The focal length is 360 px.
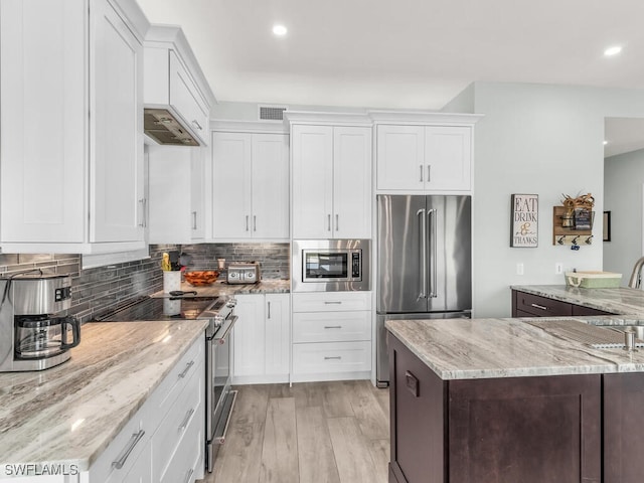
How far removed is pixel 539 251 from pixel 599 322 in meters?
1.86

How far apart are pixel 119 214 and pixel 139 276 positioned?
58.8 inches

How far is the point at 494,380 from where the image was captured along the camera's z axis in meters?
1.31

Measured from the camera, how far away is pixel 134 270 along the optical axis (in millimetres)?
2797

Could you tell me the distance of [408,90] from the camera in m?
3.75

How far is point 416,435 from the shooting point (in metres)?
1.58

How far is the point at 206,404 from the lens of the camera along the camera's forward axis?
211cm

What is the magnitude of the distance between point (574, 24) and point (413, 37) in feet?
3.69

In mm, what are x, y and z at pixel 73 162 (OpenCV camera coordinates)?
(-900, -287, 1320)

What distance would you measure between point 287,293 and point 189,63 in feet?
6.61

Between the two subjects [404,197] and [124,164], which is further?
[404,197]

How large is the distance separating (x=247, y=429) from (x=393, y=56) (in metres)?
3.16

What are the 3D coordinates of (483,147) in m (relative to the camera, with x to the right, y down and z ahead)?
(1.58, -0.92, 3.56)

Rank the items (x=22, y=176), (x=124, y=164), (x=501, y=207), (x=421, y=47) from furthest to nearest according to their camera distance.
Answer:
(x=501, y=207) → (x=421, y=47) → (x=124, y=164) → (x=22, y=176)

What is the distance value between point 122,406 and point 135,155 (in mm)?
1155

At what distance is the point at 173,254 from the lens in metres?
3.63

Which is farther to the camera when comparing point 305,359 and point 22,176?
point 305,359

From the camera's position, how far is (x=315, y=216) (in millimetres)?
3381

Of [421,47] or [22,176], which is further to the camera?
[421,47]

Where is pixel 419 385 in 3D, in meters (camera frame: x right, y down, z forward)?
(0.41, 0.61, 1.54)

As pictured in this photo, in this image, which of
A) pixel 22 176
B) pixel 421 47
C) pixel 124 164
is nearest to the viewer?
pixel 22 176

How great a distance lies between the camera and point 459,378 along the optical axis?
1.28 m

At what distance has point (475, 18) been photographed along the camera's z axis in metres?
2.52
